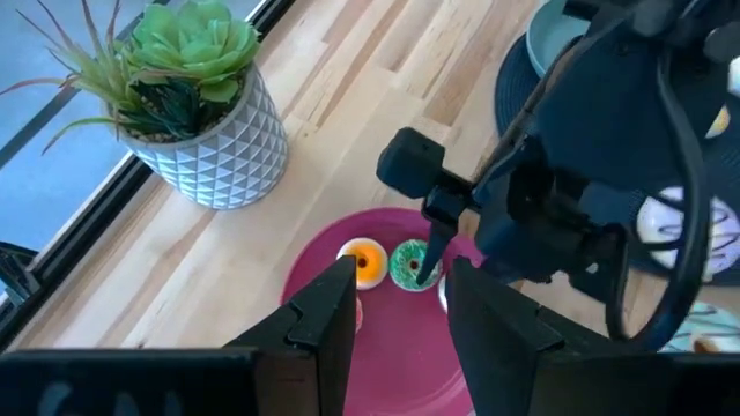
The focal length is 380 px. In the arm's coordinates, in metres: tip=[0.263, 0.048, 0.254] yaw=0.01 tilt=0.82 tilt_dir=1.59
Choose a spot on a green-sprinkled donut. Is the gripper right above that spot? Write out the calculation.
Green-sprinkled donut: pixel (407, 258)
Where the gripper would land: (388, 362)
Gap right in the image ~ 0.019 m
Gap up in the image ~ 0.092 m
Image right, in the arm's axes = (cos(yaw), sin(yaw)) = (cos(0.01), sin(0.01)) = (1.000, 0.010)
Image up, in the arm's axes = (-sin(yaw), cos(yaw)) = (-0.010, 1.000)
Move = gap right * image right + gap up * image up = 0.019 * (1.000, 0.010) + 0.092 * (-0.010, 1.000) = (0.018, 0.092) m
Target = tip + move = (0.263, 0.048) + (0.018, 0.092) = (0.281, 0.140) m
Length of the move = sqrt(0.018**2 + 0.092**2) = 0.094 m
Lined up (within 0.02 m)? 0.094 >= 0.02, so no
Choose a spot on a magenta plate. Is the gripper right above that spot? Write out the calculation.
Magenta plate: pixel (407, 381)
Where the gripper would land: (388, 362)
Gap right in the image ~ 0.016 m
Gap up in the image ~ -0.016 m
Image right, in the arm's axes = (cos(yaw), sin(yaw)) = (cos(0.01), sin(0.01)) = (1.000, 0.010)
Image up, in the arm's axes = (-sin(yaw), cos(yaw)) = (-0.010, 1.000)
Move = gap right * image right + gap up * image up = 0.016 * (1.000, 0.010) + (-0.016) * (-0.010, 1.000) = (0.016, -0.016) m
Target = tip + move = (0.263, 0.048) + (0.016, -0.016) = (0.279, 0.032) m
Length of the move = sqrt(0.016**2 + (-0.016)**2) = 0.023 m
Lined up (within 0.02 m)? 0.023 >= 0.02, so no
